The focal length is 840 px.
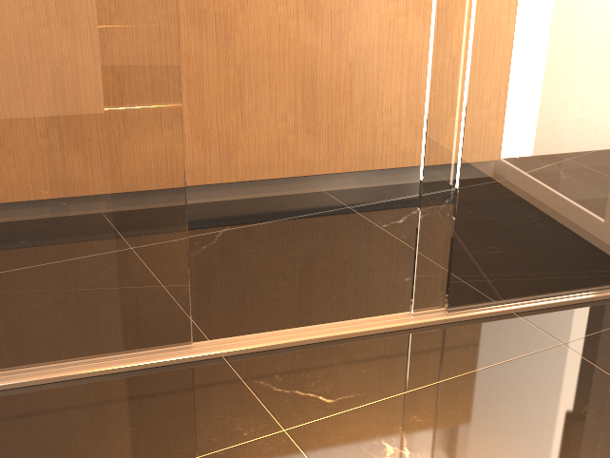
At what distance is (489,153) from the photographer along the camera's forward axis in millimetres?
2622

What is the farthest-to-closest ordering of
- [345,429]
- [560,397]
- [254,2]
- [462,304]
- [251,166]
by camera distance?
[251,166], [254,2], [462,304], [560,397], [345,429]

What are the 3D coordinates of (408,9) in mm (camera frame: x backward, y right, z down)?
(-3686, 451, -962)

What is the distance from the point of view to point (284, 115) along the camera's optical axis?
12.1 ft

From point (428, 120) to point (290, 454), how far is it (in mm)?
1070

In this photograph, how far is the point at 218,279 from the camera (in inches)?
121

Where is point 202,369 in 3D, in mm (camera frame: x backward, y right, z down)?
(-2531, -306, 421)

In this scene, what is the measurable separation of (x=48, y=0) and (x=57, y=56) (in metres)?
0.14

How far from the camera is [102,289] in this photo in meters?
2.44

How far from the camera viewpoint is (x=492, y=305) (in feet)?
9.37

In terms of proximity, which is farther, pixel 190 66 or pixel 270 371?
pixel 190 66

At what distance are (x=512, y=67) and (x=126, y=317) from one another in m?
1.37

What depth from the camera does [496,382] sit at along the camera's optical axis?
2.49m

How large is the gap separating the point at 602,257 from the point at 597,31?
0.80 metres

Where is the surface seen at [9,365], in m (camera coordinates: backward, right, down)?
(-2.44, -0.85, 0.39)

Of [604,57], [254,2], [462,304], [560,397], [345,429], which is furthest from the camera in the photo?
[254,2]

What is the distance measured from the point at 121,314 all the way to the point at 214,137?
133cm

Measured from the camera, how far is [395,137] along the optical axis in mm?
3905

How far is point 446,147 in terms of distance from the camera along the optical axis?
2.60m

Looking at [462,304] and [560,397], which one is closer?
[560,397]

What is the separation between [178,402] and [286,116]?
1.68m

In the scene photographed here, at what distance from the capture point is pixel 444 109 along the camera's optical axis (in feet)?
8.36

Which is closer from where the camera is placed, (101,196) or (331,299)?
(101,196)
